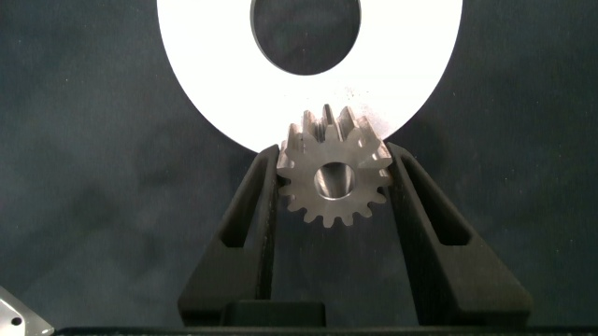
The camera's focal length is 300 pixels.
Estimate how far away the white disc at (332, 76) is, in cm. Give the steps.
True size ~ 12.7 cm
Edges: (176, 76), (441, 76)
Size in the image = 441 - 176 = 265 px
Depth = focal length * true size / size in the image = 300 * 12.7 / 265 = 14.4 cm
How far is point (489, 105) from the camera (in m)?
0.149
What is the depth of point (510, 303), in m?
0.063
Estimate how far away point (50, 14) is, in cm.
15.3
